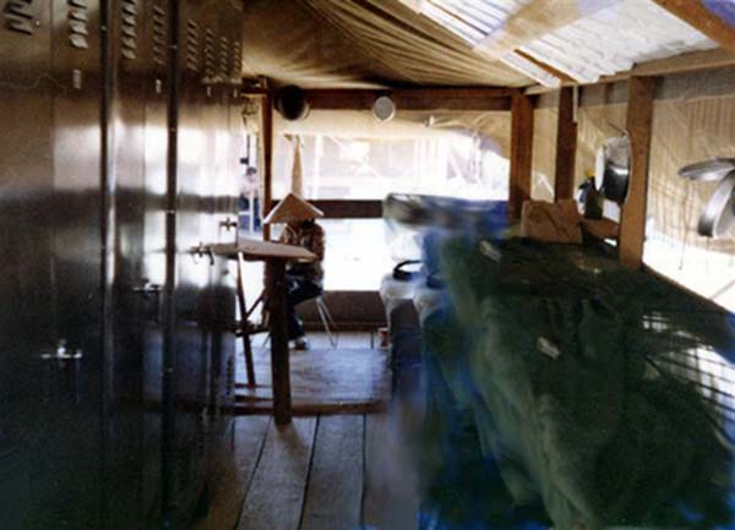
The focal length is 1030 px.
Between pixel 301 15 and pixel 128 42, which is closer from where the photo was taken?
pixel 128 42

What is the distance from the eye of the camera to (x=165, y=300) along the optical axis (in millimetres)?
3391

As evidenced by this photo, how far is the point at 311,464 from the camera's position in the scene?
5039mm

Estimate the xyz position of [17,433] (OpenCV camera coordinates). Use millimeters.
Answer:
(-643, 311, 1896)

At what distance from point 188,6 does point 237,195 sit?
1.61m

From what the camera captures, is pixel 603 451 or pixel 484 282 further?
pixel 484 282

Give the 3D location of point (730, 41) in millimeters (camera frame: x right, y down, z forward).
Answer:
(795, -491, 2258)

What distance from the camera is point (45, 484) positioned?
209 centimetres

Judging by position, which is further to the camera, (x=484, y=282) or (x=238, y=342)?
(x=238, y=342)

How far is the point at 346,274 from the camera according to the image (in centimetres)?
1125

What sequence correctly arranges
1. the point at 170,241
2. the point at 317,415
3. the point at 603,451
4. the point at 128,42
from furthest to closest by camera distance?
the point at 317,415 → the point at 170,241 → the point at 128,42 → the point at 603,451

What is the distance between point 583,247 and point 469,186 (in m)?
5.18

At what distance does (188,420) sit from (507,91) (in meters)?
4.66

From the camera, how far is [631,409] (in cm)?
251

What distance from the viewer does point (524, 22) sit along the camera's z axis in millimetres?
3643

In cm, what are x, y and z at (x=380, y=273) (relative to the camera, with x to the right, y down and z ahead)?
(14, 9, 1120)

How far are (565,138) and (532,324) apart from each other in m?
2.79

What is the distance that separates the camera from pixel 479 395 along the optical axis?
11.8 feet

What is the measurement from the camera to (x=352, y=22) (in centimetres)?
583

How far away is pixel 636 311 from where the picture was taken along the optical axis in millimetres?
3371

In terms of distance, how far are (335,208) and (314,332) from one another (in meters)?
1.04

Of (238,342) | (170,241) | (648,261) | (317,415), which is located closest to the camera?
(170,241)

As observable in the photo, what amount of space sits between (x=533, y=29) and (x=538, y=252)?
3.94 feet
